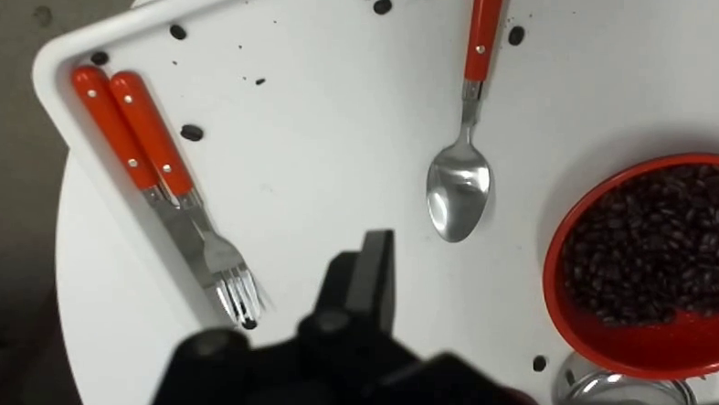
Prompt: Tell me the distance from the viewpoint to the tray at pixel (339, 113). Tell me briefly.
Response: The estimated depth of the tray at pixel (339, 113) from the camera is 43.5 centimetres.

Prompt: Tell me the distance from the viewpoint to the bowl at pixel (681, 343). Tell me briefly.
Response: The estimated depth of the bowl at pixel (681, 343) from the camera is 43.0 centimetres.

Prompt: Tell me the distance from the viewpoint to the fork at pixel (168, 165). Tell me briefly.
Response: The estimated depth of the fork at pixel (168, 165) from the camera is 45.8 centimetres.

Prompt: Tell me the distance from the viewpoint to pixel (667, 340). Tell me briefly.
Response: The estimated depth of pixel (667, 340) from the camera is 43.6 centimetres.

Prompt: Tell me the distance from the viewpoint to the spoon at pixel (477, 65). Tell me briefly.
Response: The estimated depth of the spoon at pixel (477, 65) from the camera is 39.8 centimetres.

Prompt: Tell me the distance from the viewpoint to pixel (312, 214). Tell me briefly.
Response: The estimated depth of pixel (312, 214) from the camera is 47.3 centimetres.

